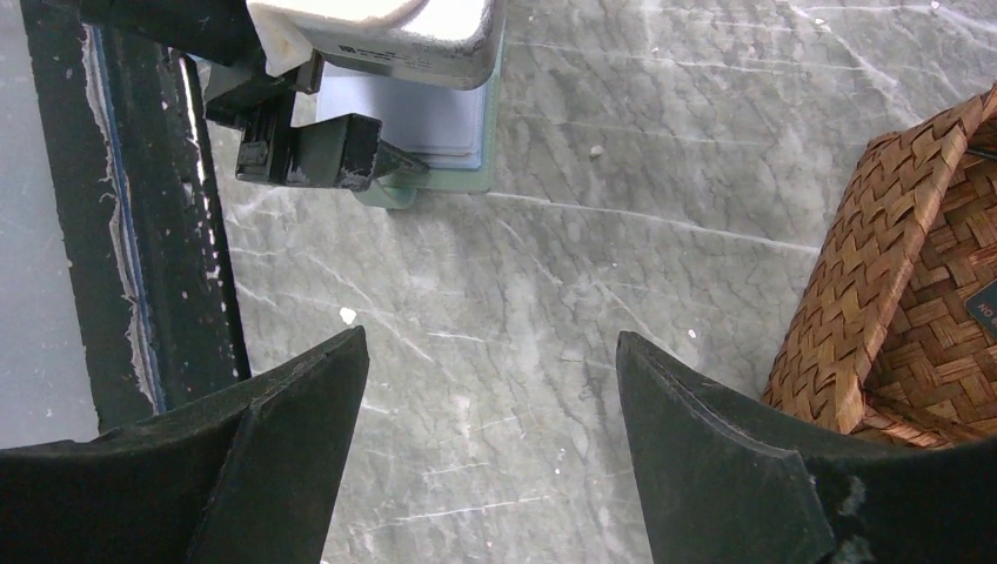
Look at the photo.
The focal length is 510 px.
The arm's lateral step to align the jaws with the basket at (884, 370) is 6.6 inches right.
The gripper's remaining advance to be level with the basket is 1.2 inches.
